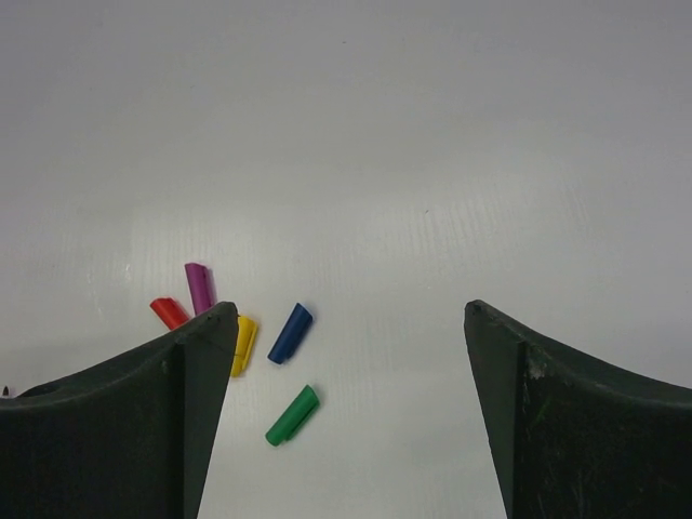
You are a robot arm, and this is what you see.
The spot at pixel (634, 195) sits eleven inches from the camera.
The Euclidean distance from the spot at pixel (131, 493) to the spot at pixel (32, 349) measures twelve inches.
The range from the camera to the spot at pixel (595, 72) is twelve inches.
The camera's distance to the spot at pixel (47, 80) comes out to fifteen inches.
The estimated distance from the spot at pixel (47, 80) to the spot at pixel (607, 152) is nineteen inches.
